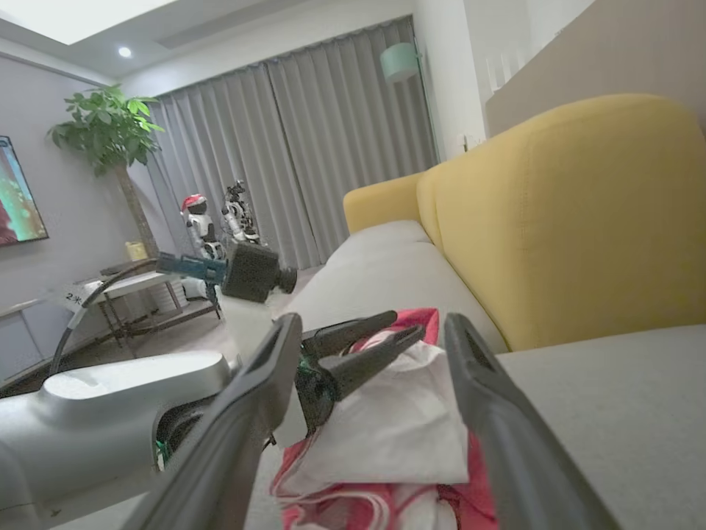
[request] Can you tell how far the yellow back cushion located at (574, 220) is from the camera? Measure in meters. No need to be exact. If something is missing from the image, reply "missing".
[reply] The camera is 0.5 m from the yellow back cushion located at (574, 220).
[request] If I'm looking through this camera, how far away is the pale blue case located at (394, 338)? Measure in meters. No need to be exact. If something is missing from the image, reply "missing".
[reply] missing
